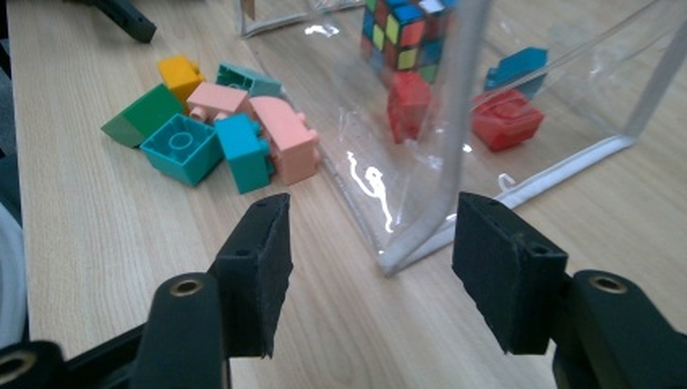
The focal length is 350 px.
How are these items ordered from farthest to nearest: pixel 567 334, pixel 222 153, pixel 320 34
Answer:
1. pixel 320 34
2. pixel 222 153
3. pixel 567 334

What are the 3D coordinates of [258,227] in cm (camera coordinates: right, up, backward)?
(-2.0, -0.8, -8.1)

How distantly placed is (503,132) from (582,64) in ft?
0.47

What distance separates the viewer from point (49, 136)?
23.2 centimetres

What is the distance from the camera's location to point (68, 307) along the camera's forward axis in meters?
0.17

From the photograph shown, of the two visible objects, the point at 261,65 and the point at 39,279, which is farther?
the point at 261,65

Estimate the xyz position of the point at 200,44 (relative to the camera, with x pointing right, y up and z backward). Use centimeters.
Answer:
(-12.1, 12.7, -29.7)

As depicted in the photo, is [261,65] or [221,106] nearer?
[221,106]

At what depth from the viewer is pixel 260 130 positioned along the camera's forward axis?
0.20 metres

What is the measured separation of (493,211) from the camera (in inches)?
3.42

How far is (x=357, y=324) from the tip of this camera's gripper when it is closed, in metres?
0.08

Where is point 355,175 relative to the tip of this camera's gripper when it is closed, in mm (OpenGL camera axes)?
(-1, 18, -106)

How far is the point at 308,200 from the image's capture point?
20.8 centimetres

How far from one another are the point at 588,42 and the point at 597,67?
3.6 cm

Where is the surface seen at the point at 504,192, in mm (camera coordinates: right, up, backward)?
(94, 2, -204)

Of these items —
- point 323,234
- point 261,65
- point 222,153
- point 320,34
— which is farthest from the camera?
point 320,34

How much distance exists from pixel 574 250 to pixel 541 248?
15.1 centimetres

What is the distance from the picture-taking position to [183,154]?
0.666 ft

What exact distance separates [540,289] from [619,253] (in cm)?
16.6

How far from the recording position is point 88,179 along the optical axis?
0.21m

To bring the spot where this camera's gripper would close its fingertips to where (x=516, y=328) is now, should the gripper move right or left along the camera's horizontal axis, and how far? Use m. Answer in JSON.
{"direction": "right", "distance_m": 0.027}

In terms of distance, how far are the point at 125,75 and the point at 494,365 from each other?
312mm

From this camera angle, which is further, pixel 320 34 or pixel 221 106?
pixel 320 34

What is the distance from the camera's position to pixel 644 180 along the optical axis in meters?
0.22

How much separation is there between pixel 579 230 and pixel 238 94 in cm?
21.4

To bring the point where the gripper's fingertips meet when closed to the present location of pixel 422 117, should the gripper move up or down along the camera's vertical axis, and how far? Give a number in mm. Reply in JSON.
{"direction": "up", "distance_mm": 55}

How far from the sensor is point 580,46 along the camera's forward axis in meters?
0.31
